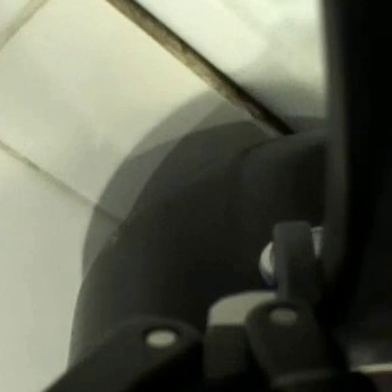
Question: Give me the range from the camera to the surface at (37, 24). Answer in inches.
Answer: About 9.2 inches.

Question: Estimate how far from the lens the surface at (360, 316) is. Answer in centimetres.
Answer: That's 14.2 centimetres.

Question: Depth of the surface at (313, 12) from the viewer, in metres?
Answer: 0.244 metres or so.

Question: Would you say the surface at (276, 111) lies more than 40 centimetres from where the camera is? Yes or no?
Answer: No

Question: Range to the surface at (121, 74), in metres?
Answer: It's roughly 0.248 metres from the lens.

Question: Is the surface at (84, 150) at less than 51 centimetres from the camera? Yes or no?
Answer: Yes

